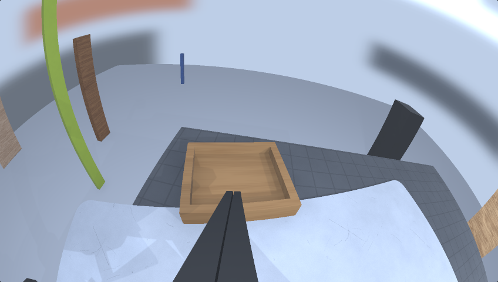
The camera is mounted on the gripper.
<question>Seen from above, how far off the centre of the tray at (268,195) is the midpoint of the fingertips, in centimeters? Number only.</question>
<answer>4.0</answer>
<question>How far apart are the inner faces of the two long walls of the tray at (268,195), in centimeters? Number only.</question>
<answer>7.7</answer>
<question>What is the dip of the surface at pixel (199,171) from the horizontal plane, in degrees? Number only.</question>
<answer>0</answer>
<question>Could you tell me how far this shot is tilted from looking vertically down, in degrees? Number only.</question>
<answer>54</answer>
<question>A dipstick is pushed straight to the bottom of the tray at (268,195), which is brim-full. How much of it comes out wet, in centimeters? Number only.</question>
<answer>1.1</answer>
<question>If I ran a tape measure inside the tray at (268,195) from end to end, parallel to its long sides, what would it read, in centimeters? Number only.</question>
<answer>9.1</answer>
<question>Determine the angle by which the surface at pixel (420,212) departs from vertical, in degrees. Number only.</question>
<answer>84</answer>
